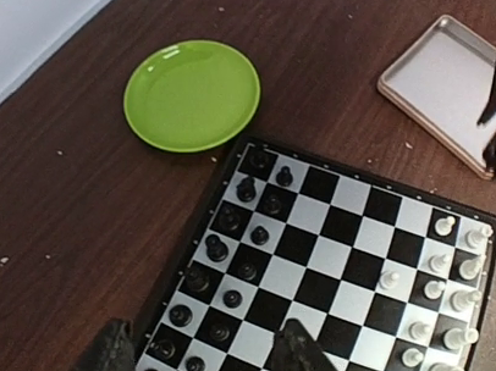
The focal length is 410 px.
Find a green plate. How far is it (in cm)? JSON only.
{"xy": [192, 95], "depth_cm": 46.1}
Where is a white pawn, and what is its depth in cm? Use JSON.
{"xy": [463, 299], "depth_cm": 28.4}
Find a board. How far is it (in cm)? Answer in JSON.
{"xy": [319, 234], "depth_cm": 34.6}
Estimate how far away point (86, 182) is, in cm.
42.9
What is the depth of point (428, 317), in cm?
28.8
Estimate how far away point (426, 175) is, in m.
0.373
